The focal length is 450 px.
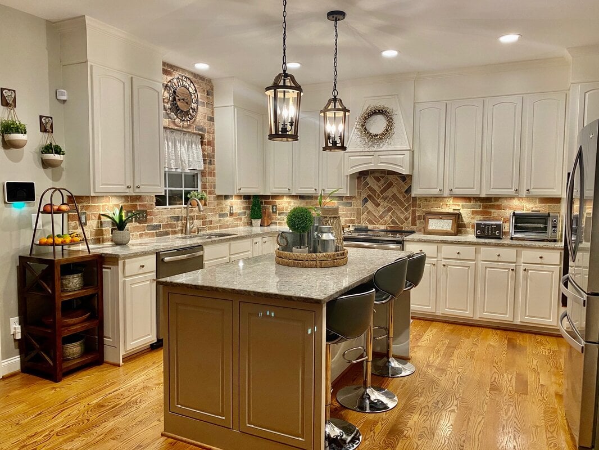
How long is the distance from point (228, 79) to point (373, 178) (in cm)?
218

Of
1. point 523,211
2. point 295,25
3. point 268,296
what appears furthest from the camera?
point 523,211

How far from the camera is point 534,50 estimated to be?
4371 mm

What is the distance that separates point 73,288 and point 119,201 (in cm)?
109

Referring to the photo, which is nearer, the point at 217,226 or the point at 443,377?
the point at 443,377

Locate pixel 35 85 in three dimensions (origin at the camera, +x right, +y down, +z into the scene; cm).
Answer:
(-213, -112, 362)

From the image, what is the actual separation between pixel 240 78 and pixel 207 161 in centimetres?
109

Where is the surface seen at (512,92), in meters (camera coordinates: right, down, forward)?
(2.30, -1.43, 4.84)

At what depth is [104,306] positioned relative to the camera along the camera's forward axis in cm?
370

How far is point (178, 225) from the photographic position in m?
5.12

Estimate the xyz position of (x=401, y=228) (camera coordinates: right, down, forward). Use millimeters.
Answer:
(1290, 39, 5676)

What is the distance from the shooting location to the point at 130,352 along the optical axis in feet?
12.5

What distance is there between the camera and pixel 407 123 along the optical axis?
5289mm

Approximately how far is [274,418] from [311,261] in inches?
40.1

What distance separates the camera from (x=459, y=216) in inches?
210

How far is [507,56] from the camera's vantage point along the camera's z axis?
15.0ft

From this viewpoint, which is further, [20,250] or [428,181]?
[428,181]

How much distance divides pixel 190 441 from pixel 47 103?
2926 mm

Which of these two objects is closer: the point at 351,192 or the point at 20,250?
the point at 20,250

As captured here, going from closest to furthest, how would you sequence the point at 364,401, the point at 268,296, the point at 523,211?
the point at 268,296
the point at 364,401
the point at 523,211

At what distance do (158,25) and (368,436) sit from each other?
3.50m

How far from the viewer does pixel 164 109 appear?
190 inches

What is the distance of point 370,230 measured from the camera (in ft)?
18.9
